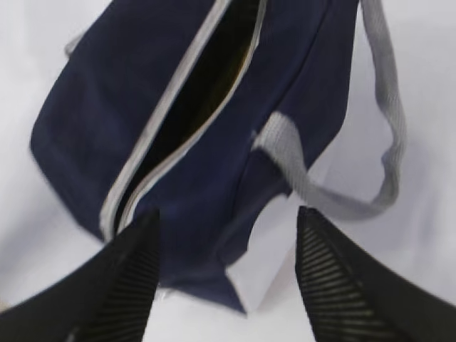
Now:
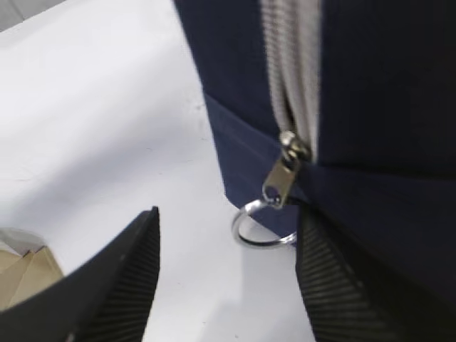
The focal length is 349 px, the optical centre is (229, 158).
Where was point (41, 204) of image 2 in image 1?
out of view
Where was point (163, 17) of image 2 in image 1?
[30, 59]
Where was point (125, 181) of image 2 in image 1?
[52, 241]
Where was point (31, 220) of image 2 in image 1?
out of view
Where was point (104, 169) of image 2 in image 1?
[31, 234]
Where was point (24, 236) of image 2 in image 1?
out of view
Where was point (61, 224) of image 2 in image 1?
[16, 284]
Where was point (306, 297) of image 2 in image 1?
on the gripper
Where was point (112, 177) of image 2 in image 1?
[41, 239]
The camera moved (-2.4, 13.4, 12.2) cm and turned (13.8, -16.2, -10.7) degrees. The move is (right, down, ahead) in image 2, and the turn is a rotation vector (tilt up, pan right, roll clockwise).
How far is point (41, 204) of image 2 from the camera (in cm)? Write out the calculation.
In image 1: out of view, so can't triangulate
Estimated depth ≈ 26.1 cm
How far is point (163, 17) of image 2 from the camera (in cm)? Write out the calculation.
In image 1: (30, 59)
Lens distortion: small
Without the rotation = (30, 59) rotated by (-13.8, 16.2, 10.7) degrees = (161, 129)
Parallax in y = 129 − 17 = 112 px
Pixels from centre = 129 − 158 = -29 px
Depth = (focal length × move down − pixels from centre × move ahead) / parallax = (349 × 13.4 − (-29) × 12.2) / 112 = (4676.6 − (-353.8)) / 112 = 5030.4 / 112 = 44.9 cm
